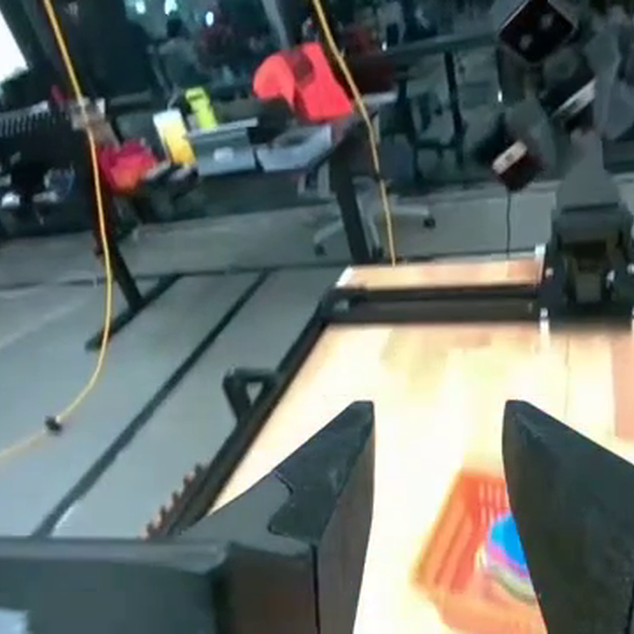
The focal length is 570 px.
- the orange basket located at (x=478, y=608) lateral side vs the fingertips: right
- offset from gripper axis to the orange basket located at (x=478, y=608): right 5.1 centimetres and down 25.0 centimetres
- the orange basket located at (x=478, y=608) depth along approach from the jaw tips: 19.2 centimetres
